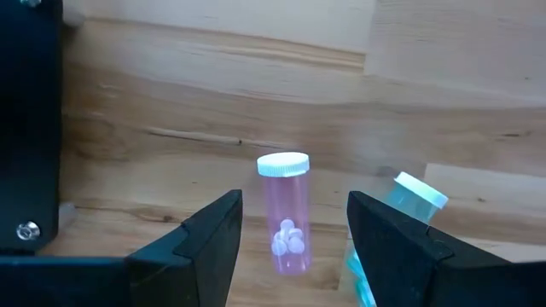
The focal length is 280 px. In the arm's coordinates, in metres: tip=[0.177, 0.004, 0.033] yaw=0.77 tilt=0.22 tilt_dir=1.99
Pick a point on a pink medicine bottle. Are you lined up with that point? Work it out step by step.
Pink medicine bottle: pixel (283, 166)
Going straight down, the gripper lands at: (287, 179)
Error right in the image ≈ -0.003 m
Error up in the image ≈ 0.008 m
Image right, in the arm's axes = (cos(yaw), sin(yaw)) = (cos(0.77), sin(0.77)) = (0.718, 0.696)
Image up, in the arm's axes = (-sin(yaw), cos(yaw)) = (-0.696, 0.718)
Move = error right × image right + error up × image up = -0.003 × (0.718, 0.696) + 0.008 × (-0.696, 0.718) = (-0.008, 0.004) m
New position = tip + move = (0.177, 0.004) + (-0.008, 0.004) = (0.169, 0.008) m
Distance to move = √((-0.008)² + 0.004²) = 0.009 m
Lined up (within 0.02 m)? 0.009 < 0.02, so yes
